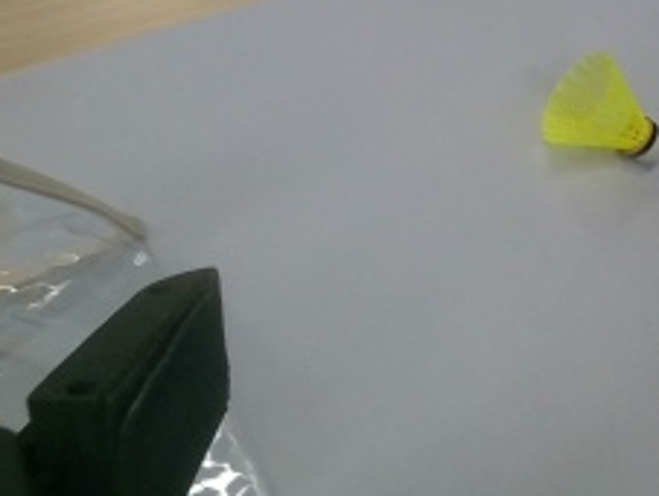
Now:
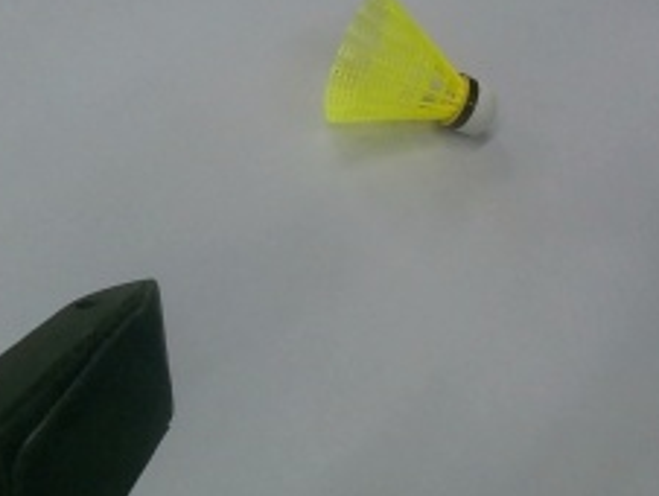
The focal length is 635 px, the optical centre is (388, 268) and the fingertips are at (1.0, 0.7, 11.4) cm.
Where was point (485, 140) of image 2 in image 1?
[652, 167]
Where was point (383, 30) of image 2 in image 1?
[595, 79]
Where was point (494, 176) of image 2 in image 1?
[654, 195]
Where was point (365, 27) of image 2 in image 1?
[582, 75]
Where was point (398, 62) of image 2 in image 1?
[601, 105]
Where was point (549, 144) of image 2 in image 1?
out of view
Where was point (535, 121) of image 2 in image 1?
out of view
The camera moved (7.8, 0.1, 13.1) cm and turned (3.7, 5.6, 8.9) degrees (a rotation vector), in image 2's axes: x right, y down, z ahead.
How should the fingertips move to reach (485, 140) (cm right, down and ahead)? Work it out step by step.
Match in image 1: (652, 167)
Lens distortion: small
Without the rotation = (652, 167) rotated by (-3.7, -5.6, -8.9) degrees = (565, 178)
Shift in x = 565 − 485 = 80 px
Pixels from centre = 565 − 388 = 177 px
Depth = (focal length × move right − pixels from centre × move ahead) / shift = (635 × 7.8 − 177 × 13.1) / 80 = (4953 − 2318.7) / 80 = 2634.3 / 80 = 32.9 cm
Right of the camera = (x − centre x) × depth / focal length = (485 − 388) × 32.9 / 635 = 5.0 cm
Down from the camera = (y − centre y) × depth / focal length = (140 − 268) × 32.9 / 635 = -6.6 cm
From the fingertips = (right, down, depth) − fingertips = (5.0, -6.6, 32.9) − (1.0, 0.7, 11.4) = (4.0, -7.3, 21.5) cm
Would closing now pinch that exact spot? no
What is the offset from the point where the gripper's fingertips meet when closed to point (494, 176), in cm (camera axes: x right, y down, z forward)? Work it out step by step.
Match in image 1: (654, 195)
Lens distortion: small
Without the rotation = (654, 195) rotated by (-3.7, -5.6, -8.9) degrees = (572, 204)
Shift in x = 572 − 494 = 78 px
Pixels from centre = 572 − 388 = 184 px
Depth = (focal length × move right − pixels from centre × move ahead) / shift = (635 × 7.8 − 184 × 13.1) / 78 = (4953 − 2410.4) / 78 = 2542.6 / 78 = 32.6 cm
Right of the camera = (x − centre x) × depth / focal length = (494 − 388) × 32.6 / 635 = 5.4 cm
Down from the camera = (y − centre y) × depth / focal length = (176 − 268) × 32.6 / 635 = -4.7 cm
From the fingertips = (right, down, depth) − fingertips = (5.4, -4.7, 32.6) − (1.0, 0.7, 11.4) = (4.4, -5.4, 21.2) cm
Would closing now pinch that exact spot? no
